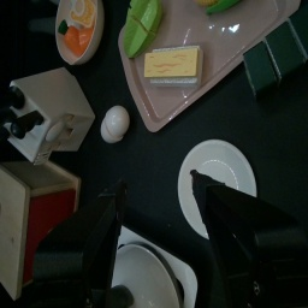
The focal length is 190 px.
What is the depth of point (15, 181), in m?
0.295
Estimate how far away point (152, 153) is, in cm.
31.6
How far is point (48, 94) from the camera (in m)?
0.293
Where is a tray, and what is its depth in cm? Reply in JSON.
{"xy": [229, 54], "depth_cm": 26.7}
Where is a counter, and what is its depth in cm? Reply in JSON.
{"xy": [144, 163], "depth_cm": 32.2}
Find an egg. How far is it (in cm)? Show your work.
Location: (116, 123)
Edge pixels: (104, 119), (126, 131)
Span in pixels = sqrt((126 - 104)^2 + (131 - 119)^2) = 25 px
Physical span: about 3.8 cm
Distance = focal length * physical span / span in pixels = 190 * 3.8 / 25 = 28.9 cm
